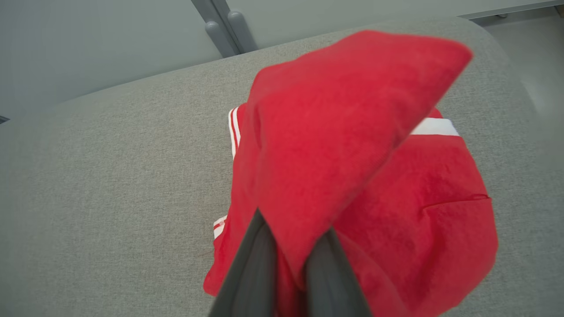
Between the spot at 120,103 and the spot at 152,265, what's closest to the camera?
spot at 152,265
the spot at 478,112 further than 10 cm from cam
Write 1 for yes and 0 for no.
1
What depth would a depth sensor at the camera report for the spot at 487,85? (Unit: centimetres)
21.3
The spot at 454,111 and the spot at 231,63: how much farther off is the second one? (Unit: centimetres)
9.6
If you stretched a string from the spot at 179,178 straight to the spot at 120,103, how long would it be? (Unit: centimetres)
18.2
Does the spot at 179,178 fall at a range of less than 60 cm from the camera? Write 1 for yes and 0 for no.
1
